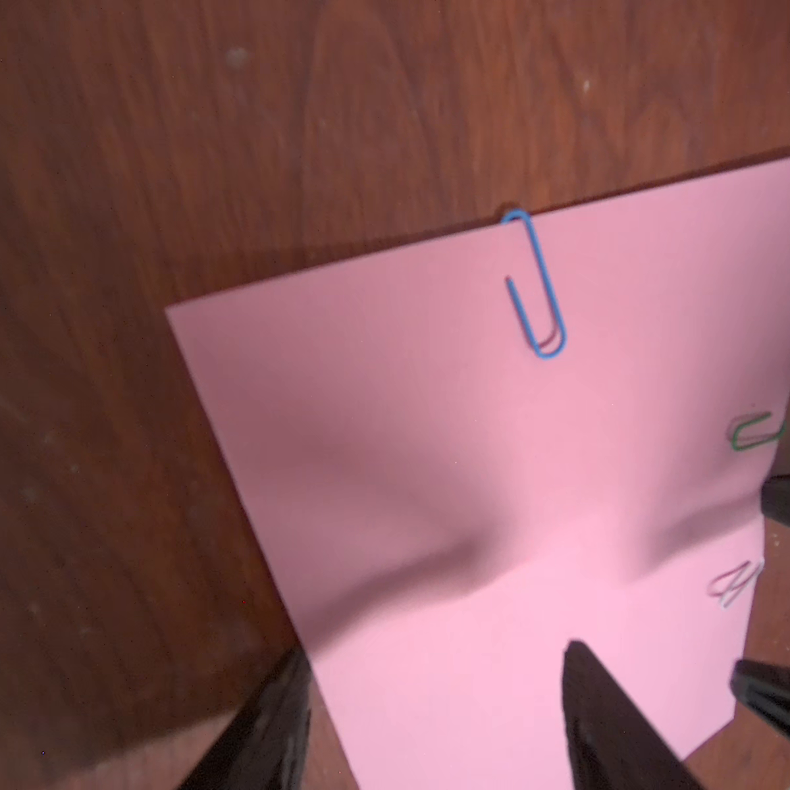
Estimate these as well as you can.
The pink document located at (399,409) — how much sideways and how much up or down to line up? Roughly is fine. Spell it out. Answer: left by one centimetre; up by five centimetres
